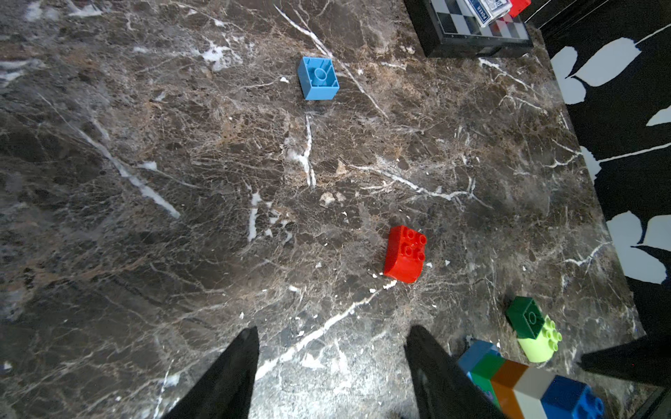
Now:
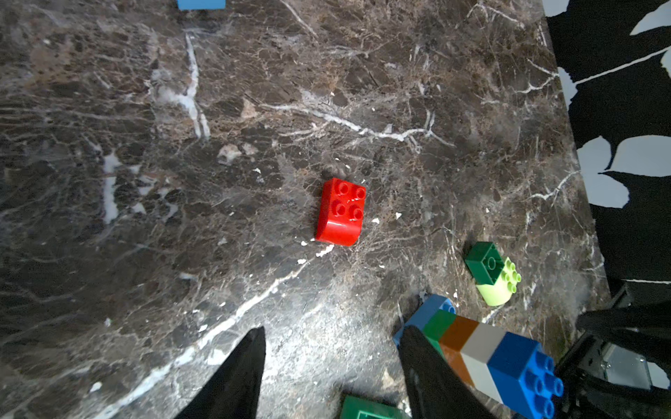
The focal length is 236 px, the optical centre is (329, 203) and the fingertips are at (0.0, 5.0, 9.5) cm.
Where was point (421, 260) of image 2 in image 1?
[467, 306]
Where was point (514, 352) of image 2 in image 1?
[565, 391]
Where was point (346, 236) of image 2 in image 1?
[409, 274]
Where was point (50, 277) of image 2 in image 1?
[213, 275]
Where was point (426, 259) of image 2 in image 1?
[471, 305]
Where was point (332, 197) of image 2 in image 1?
[401, 240]
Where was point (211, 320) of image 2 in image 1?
[307, 328]
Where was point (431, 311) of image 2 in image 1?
[479, 354]
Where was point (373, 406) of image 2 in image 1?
out of view
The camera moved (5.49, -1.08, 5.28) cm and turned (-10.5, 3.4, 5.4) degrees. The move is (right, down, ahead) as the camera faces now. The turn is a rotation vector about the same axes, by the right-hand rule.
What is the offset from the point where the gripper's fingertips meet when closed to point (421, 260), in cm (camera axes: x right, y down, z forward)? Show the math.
Match in image 1: (467, 306)
Lens distortion: small
Corrected for the turn = (467, 306) rotated by (10.5, -3.4, -5.4) degrees = (448, 244)
Parallax in x = 448 − 421 = 27 px
Pixels from centre = 448 − 329 = 119 px
Depth = (focal length × move right − pixels from centre × move ahead) ÷ parallax = (236 × 5.49 − 119 × 5.28) ÷ 27 = (1295.64 − 628.32) ÷ 27 = 667.32 ÷ 27 = 24.7 cm
Right of the camera ≈ 9.7 cm
Down from the camera ≈ 5.7 cm
Offset = (right, down, depth) − fingertips = (9.7, 5.7, 24.7) − (0.0, 5.0, 9.5) = (9.7, 0.7, 15.2) cm
Between the fingers? no
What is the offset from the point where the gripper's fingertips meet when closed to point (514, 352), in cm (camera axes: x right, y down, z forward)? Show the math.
Match in image 1: (565, 391)
Lens distortion: small
Corrected for the turn = (565, 391) rotated by (10.5, -3.4, -5.4) degrees = (528, 303)
Parallax in y = 303 − 352 = -49 px
Pixels from centre = 303 − 203 = 100 px
Depth = (focal length × move down − pixels from centre × move ahead) ÷ parallax = (236 × (-1.08) − 100 × 5.28) ÷ (-49) = (-254.88 − 528) ÷ (-49) = -782.88 ÷ (-49) = 16.0 cm
Right of the camera ≈ 12.6 cm
Down from the camera ≈ 9.6 cm
Offset = (right, down, depth) − fingertips = (12.6, 9.6, 16.0) − (0.0, 5.0, 9.5) = (12.6, 4.6, 6.5) cm
Between the fingers? no
